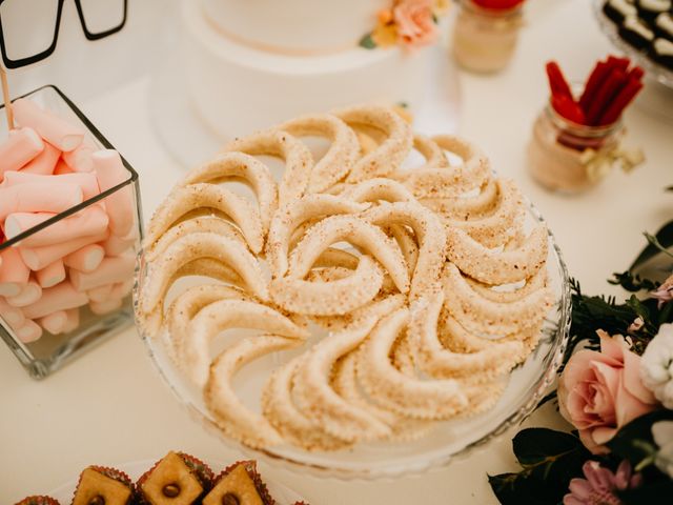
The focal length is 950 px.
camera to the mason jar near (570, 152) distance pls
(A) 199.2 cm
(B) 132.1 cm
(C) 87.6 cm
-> C
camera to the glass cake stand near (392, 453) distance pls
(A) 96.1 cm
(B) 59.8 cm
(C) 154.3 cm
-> B
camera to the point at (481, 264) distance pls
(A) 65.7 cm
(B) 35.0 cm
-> A
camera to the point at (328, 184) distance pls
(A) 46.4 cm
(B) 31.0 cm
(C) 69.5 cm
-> C
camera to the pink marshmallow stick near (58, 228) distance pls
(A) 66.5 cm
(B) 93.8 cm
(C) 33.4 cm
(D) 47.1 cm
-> A
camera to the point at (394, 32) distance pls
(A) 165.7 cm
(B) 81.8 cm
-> B
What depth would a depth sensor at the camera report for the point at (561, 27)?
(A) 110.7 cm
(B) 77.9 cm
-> A
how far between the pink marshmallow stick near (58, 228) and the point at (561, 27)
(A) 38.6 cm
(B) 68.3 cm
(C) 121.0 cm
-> B
